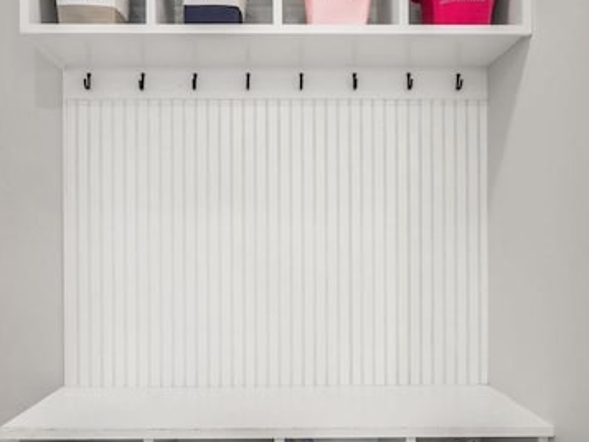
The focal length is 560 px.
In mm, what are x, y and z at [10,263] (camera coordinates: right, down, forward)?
(-1122, 167, 2164)

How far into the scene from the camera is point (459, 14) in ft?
6.32

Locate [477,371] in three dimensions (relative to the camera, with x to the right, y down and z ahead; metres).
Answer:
(0.72, 0.60, 2.19)

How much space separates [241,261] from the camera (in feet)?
7.17

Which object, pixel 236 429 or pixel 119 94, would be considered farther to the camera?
pixel 119 94

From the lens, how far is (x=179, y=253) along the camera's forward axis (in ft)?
7.13

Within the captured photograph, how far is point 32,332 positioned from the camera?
2158 millimetres

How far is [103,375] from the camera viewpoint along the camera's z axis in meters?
2.14

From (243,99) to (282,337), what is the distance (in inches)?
37.1

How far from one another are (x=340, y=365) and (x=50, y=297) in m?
1.18

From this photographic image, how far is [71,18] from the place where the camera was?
6.08 feet

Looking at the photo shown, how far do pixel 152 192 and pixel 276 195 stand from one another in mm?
485

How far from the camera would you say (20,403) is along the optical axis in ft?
7.05

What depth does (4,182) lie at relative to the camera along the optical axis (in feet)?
7.16

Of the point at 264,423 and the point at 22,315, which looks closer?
the point at 264,423

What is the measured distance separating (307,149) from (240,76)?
0.39 meters

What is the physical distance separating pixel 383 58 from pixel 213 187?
804 mm

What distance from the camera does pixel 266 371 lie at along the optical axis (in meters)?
2.16

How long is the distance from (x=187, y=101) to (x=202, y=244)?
564 mm

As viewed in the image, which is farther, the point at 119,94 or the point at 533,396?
the point at 119,94

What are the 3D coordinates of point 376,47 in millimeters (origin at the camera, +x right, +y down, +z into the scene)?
(286, -605, 1990)
